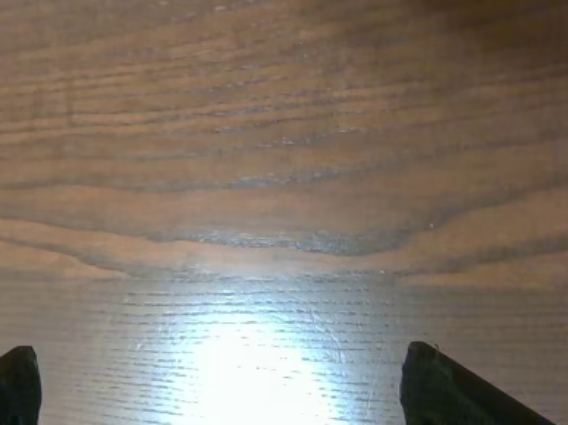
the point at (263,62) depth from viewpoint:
23cm
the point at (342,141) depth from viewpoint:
22cm
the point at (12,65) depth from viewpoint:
25cm
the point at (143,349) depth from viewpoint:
26cm
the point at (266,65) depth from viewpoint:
23cm
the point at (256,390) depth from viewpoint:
25cm
